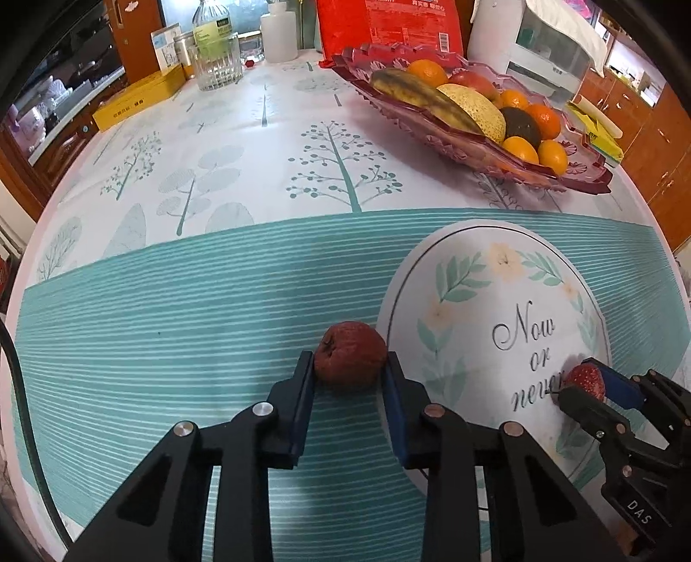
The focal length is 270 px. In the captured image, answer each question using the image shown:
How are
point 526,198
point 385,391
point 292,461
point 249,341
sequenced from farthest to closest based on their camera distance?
point 526,198
point 249,341
point 385,391
point 292,461

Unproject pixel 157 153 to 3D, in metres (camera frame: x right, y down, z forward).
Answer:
(-0.204, -0.152, 0.208)

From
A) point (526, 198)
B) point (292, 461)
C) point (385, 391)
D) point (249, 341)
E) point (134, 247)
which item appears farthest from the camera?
point (526, 198)

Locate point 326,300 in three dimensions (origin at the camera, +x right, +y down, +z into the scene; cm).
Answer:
(-0.9, 0.4, 14.3)

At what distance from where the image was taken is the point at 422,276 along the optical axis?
151 mm

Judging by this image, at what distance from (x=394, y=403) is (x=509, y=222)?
171 mm

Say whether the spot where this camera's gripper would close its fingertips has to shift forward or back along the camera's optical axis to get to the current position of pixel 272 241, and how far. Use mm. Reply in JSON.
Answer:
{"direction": "forward", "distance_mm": 28}

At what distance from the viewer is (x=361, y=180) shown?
0.600 feet

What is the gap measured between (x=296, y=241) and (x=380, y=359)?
0.090 m

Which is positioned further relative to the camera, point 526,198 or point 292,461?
point 526,198

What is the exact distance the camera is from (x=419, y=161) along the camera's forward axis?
0.197 metres

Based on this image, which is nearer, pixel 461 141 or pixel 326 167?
pixel 461 141

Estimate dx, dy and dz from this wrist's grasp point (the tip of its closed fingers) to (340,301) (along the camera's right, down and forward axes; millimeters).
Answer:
(-1, -30, 12)

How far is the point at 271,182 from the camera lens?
0.181 meters

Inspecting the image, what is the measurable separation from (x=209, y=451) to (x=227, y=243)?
12.8 cm

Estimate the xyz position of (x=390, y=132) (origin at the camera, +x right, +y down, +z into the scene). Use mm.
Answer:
(44, -151, 215)

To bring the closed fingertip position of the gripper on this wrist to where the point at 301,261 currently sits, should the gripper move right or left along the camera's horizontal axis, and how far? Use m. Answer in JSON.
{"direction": "left", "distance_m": 0.025}

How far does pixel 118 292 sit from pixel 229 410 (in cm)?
12.3

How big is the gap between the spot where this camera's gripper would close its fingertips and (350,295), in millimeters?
36

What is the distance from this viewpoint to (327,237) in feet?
0.527

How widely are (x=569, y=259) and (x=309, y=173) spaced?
0.228m

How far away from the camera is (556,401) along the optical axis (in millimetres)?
118

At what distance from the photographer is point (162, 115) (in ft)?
0.838

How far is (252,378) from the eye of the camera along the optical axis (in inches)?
4.89

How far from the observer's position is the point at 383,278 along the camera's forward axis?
150 millimetres

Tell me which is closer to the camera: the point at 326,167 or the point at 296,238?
the point at 296,238

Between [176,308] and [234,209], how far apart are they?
3.12 inches
